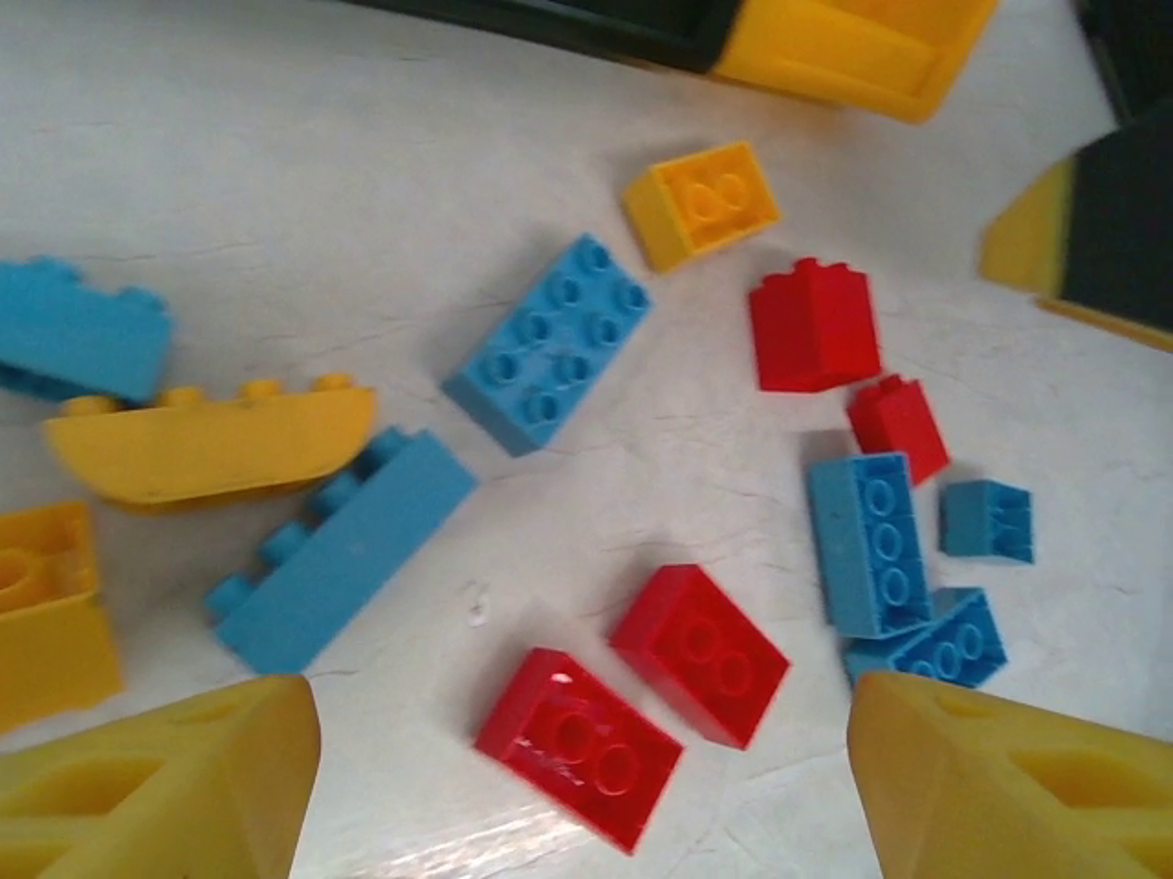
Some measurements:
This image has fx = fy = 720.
Prompt: A hand reaching in from which edge of the photo is less likely to knock the long blue brick at (339, 552), right or left?
Response: right

Prompt: To slide the long blue brick at (339, 552) away from the centre of the photo, which side of it should you push on, left or right?
Response: right

